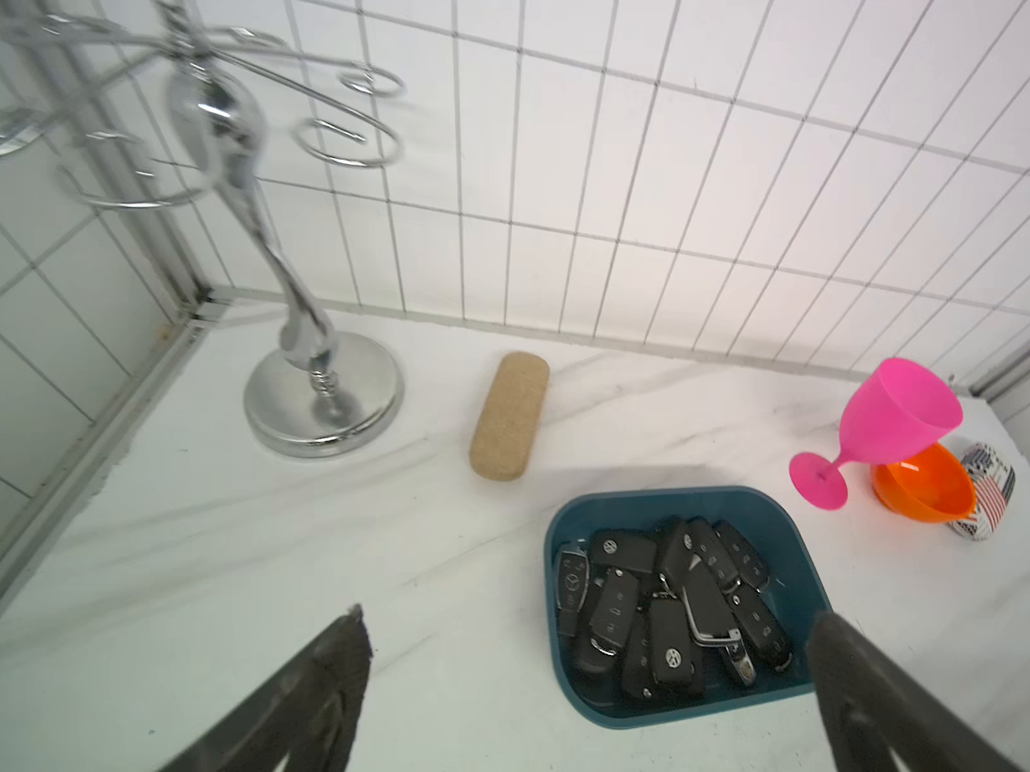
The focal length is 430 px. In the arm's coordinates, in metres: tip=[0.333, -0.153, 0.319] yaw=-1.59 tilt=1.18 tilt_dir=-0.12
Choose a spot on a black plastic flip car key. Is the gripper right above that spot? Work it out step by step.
Black plastic flip car key: pixel (623, 551)
Spot straight below the gripper: (483, 729)
Gap right in the picture ≈ 0.110 m
Gap up in the picture ≈ 0.123 m
Picture right, in the arm's axes = (cos(yaw), sin(yaw)) = (cos(-1.59), sin(-1.59)) = (-0.019, -1.000)
Picture up, in the arm's axes = (-sin(yaw), cos(yaw)) = (1.000, -0.019)
Move = gap right * picture right + gap up * picture up = 0.110 * (-0.019, -1.000) + 0.123 * (1.000, -0.019) = (0.121, -0.112) m
Goal = tip + move = (0.333, -0.153) + (0.121, -0.112) = (0.454, -0.265) m
Length of the move = sqrt(0.121^2 + (-0.112)^2) = 0.165 m
Lined up (within 0.02 m)? 0.165 >= 0.02, so no
